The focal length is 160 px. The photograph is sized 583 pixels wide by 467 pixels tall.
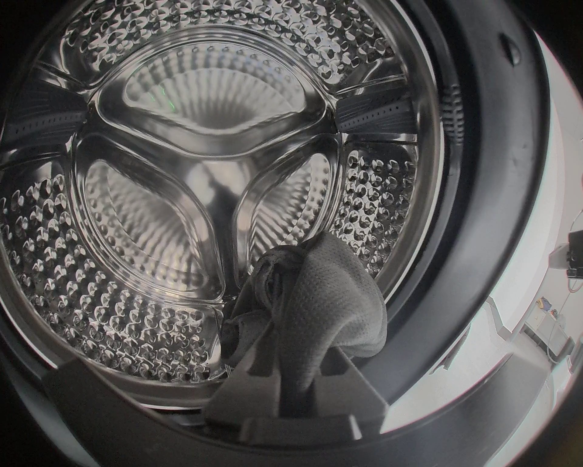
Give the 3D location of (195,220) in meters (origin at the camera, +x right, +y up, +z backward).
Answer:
(-0.145, 0.020, -0.216)

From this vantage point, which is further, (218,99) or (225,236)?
(225,236)

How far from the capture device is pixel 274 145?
8.78 inches

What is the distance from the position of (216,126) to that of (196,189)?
9.2 cm

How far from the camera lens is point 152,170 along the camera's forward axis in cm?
16.1

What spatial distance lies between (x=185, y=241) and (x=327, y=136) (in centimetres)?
32.2

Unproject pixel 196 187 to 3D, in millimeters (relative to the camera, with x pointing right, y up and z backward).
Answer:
(-133, 65, -195)

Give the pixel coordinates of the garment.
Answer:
(322, 298)

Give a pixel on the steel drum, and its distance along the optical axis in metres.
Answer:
(200, 157), 0.181 metres

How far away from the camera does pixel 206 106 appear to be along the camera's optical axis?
0.161 meters

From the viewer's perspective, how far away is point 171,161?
168 millimetres

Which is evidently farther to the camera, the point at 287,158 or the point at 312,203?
the point at 312,203

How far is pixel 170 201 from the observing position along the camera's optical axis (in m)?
0.190

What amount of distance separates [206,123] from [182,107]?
0.045 metres

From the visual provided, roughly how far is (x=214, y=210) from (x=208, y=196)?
23 mm

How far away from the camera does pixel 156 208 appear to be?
188mm

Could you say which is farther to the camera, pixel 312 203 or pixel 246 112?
pixel 312 203

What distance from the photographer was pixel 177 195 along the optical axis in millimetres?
189

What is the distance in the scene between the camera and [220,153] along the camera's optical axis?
0.189 metres
